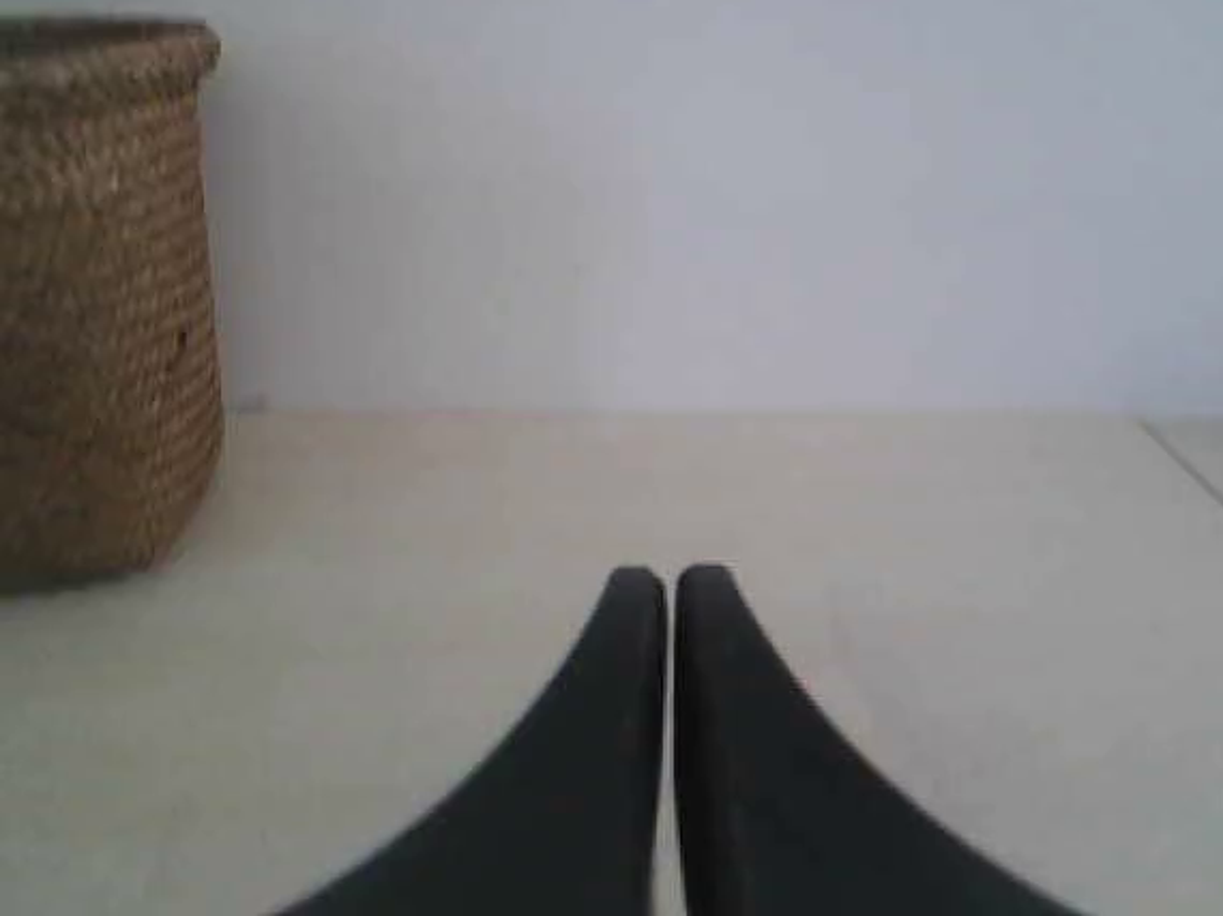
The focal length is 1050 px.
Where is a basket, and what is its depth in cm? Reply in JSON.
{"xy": [97, 297], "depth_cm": 47.5}
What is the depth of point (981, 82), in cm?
63.1
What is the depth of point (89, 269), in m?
0.469
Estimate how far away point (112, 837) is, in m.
0.370
